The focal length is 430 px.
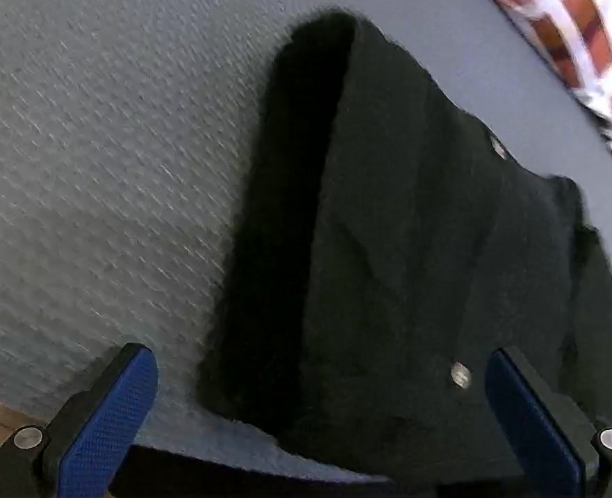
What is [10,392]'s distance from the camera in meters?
0.091

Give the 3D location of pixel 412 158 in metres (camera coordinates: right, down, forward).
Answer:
(0.037, -0.031, 0.142)

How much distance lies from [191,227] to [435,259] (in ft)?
0.291

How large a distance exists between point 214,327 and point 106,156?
0.065 meters

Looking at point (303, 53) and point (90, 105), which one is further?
point (303, 53)

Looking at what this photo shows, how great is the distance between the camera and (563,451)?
0.065 metres

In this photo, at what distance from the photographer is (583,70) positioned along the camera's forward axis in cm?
46.2

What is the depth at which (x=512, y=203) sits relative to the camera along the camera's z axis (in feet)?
0.644

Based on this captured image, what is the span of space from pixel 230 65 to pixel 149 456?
152 millimetres

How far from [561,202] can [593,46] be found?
1.037 feet

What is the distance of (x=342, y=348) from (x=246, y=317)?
1.50 inches

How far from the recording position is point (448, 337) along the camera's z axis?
16.3cm

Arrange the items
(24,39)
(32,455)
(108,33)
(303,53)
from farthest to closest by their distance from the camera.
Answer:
1. (303,53)
2. (108,33)
3. (24,39)
4. (32,455)

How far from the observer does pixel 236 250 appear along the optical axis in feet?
0.478

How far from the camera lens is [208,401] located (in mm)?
127

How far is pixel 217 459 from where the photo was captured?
12.4 centimetres

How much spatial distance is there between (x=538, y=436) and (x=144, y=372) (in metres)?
0.096

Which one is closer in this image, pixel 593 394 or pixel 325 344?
pixel 325 344

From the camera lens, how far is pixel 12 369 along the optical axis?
0.306ft

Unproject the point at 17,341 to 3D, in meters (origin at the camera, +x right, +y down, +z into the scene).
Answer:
(-0.079, 0.027, 0.096)

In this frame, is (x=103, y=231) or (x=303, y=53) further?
(x=303, y=53)

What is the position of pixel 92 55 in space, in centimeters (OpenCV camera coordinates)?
(-7.6, -6.6, 12.5)

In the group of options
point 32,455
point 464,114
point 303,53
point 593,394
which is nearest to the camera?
point 32,455
